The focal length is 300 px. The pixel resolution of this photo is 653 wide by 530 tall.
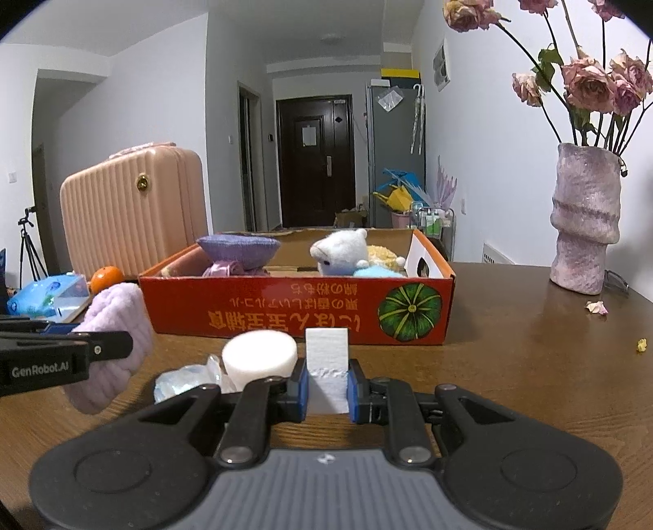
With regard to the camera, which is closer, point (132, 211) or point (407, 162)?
point (132, 211)

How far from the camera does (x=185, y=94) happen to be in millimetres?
2148

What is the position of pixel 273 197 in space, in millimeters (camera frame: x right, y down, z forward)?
(-828, -1481, 4420)

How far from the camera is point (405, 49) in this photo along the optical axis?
2.617m

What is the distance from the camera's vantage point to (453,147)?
1728 millimetres

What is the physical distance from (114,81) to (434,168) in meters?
3.493

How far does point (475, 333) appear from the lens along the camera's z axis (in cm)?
29.6

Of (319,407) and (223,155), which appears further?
(223,155)

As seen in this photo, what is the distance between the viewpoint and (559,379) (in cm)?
21.0

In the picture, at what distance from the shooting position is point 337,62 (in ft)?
11.424

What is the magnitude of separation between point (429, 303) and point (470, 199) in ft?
5.026

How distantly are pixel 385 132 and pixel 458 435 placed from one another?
118.77 inches

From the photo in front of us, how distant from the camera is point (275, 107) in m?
4.098

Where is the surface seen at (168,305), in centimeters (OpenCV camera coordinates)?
(-17.2, 1.2, 29.8)

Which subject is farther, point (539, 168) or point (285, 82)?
point (285, 82)

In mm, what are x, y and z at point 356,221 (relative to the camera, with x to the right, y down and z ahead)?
(398, -1007, 4118)

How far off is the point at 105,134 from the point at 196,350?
355.5cm

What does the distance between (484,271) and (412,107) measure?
2.687 m

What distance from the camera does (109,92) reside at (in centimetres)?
211.6

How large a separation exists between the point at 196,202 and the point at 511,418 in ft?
1.874

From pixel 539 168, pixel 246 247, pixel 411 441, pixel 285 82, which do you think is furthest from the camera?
pixel 285 82

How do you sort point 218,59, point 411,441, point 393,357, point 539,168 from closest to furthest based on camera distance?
1. point 411,441
2. point 393,357
3. point 539,168
4. point 218,59

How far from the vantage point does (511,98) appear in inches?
33.20
